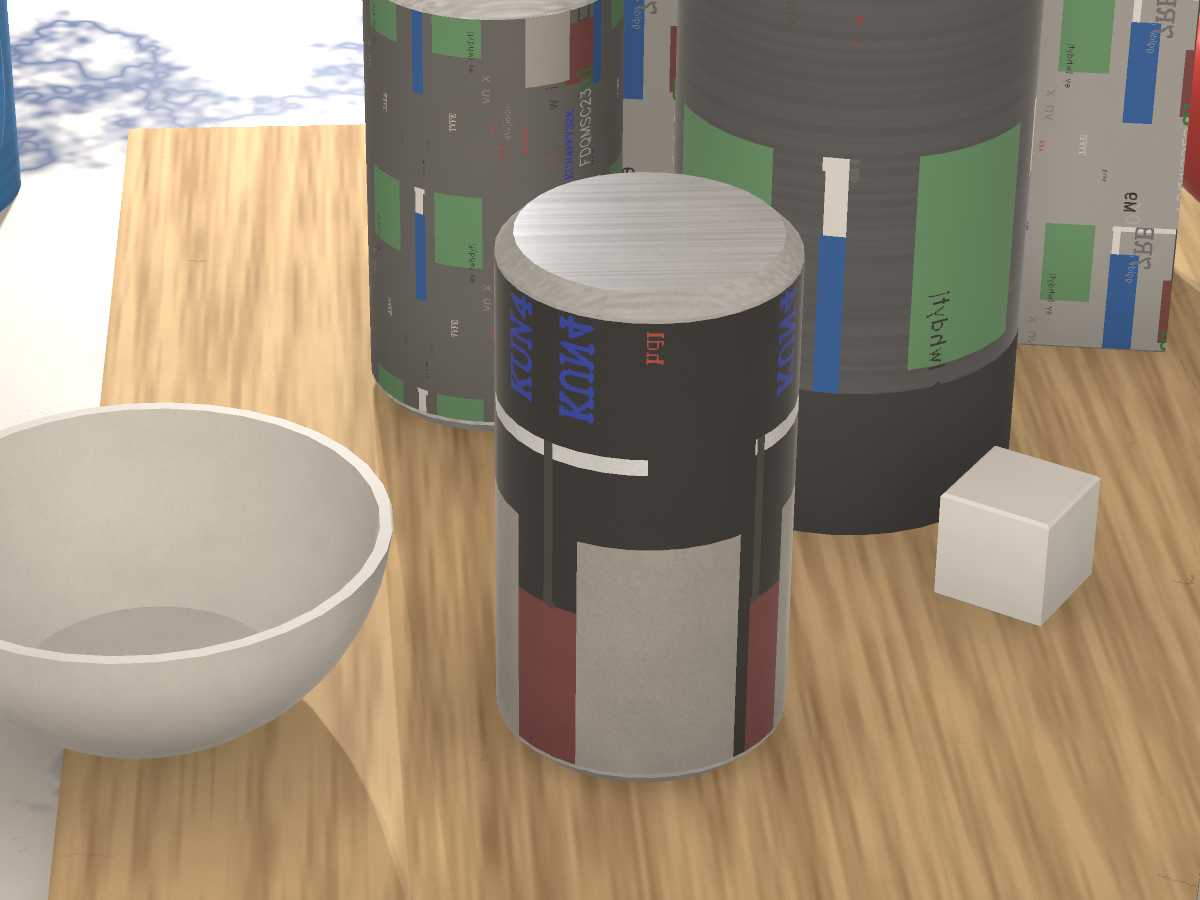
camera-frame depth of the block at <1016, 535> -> Around 84.2 centimetres.
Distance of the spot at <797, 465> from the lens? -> Around 87.9 centimetres.
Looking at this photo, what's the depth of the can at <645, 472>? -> Around 74.9 centimetres.
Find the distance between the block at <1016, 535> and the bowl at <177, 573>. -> Around 19.9 centimetres.
